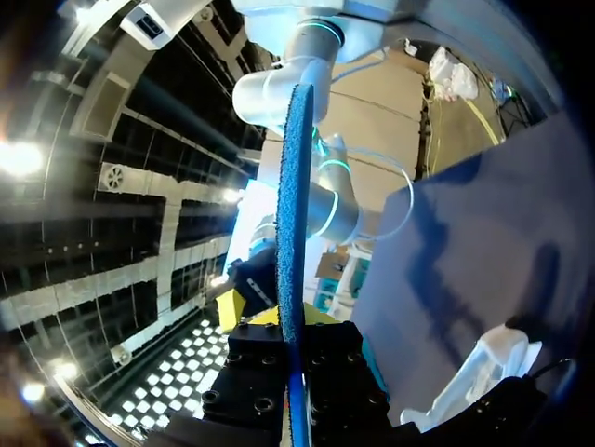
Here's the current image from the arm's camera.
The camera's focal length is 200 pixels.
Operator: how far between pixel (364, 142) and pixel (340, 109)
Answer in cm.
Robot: around 49 cm
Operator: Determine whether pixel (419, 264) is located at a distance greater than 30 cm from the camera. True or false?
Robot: true
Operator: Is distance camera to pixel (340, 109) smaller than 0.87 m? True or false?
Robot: false
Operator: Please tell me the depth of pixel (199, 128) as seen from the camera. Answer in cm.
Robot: around 507 cm
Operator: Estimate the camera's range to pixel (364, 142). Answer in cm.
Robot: around 200 cm
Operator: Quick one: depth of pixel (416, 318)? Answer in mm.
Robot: around 407 mm
